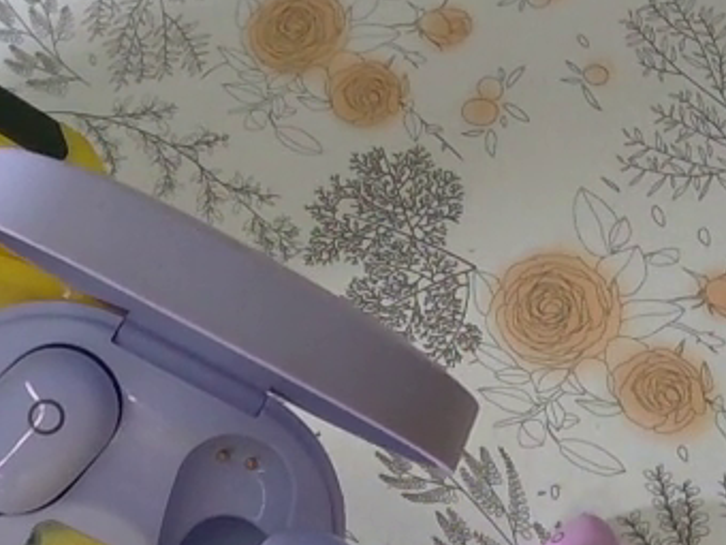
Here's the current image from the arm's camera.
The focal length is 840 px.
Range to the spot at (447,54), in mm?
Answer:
About 319 mm.
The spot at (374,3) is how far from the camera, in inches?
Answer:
About 13.0 in.
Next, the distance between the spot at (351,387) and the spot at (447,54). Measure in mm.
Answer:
About 263 mm.
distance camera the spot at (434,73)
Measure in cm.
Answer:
About 31.7 cm.
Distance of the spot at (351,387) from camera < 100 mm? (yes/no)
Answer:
Yes.
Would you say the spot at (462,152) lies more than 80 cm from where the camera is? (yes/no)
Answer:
No.
